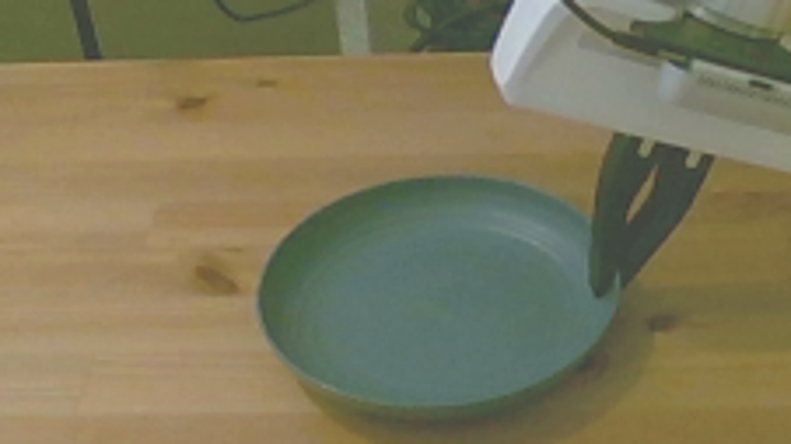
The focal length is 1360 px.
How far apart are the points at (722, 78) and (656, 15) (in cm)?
6.0
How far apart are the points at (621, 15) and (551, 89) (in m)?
0.049
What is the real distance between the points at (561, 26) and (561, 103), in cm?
4.2
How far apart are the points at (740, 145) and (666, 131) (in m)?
0.041
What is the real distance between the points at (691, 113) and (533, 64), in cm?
8.7
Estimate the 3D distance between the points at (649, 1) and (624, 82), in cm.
4.7
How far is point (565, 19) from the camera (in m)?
0.639
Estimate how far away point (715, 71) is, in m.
0.674
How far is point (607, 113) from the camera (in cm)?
67.1
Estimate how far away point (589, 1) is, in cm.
63.4
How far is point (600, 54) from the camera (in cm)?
65.5
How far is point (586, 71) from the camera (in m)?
0.658
